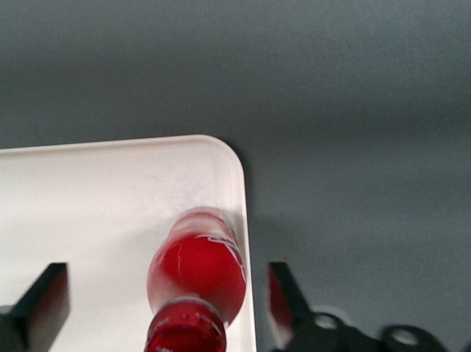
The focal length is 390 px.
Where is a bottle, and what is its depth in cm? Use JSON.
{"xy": [197, 270], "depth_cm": 17.9}
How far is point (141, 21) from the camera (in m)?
0.308
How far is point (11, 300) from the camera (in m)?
0.301
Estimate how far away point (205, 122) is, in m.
0.303
